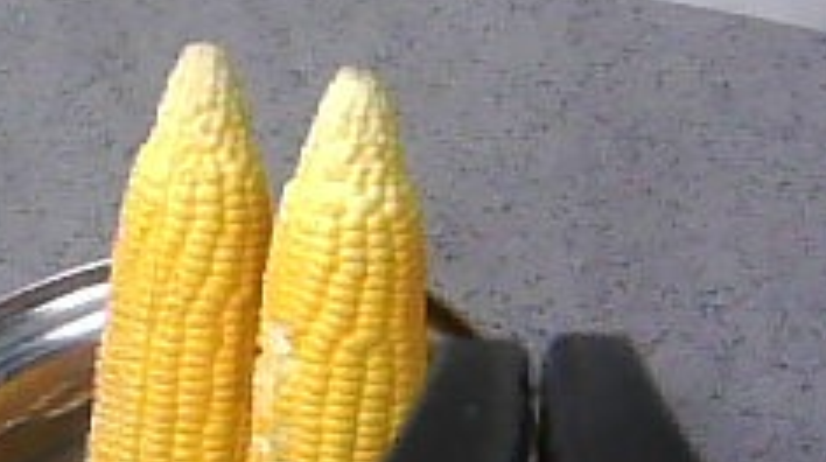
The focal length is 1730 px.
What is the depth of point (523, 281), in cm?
68.7
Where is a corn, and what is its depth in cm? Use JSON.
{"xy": [169, 421], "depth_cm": 48.0}
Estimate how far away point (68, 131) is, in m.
0.797
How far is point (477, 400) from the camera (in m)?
0.103
